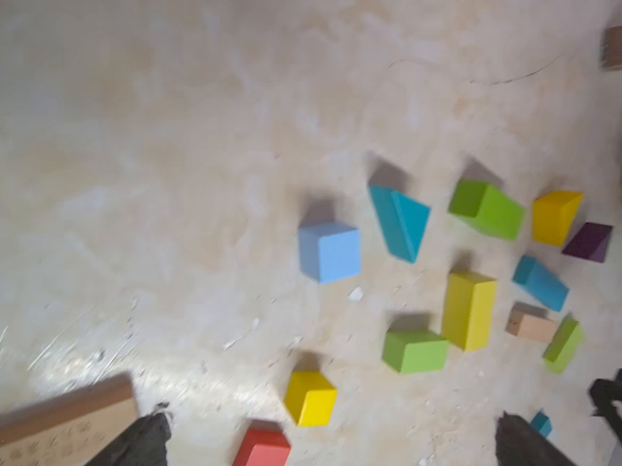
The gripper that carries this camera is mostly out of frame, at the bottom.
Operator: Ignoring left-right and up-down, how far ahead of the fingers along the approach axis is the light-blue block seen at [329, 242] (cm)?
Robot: That'd be 13.2 centimeters.
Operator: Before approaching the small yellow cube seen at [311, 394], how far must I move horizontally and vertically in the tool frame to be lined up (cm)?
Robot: Go 0.8 centimeters to the left and 11.0 centimeters down.
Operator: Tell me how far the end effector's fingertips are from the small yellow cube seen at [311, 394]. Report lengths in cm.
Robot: Roughly 15.4 centimeters.
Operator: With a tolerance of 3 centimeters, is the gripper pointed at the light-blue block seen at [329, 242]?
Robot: Yes.
